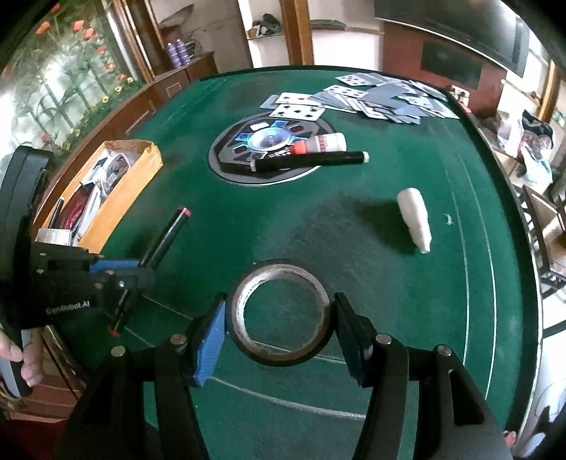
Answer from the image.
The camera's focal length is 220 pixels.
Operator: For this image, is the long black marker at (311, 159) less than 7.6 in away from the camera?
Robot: Nope
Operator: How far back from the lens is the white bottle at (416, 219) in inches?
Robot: That's 7.2 in.
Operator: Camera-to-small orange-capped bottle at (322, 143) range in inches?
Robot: It's about 9.8 in away.
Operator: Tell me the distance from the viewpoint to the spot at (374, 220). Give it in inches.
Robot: Approximately 8.4 in.
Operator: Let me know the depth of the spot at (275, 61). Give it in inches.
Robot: About 47.0 in.
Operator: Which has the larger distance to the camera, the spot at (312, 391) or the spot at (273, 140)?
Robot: The spot at (273, 140).
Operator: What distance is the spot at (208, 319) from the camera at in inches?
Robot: It's about 3.4 in away.
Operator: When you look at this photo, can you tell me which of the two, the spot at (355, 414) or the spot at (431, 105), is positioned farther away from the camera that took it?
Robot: The spot at (431, 105) is more distant.
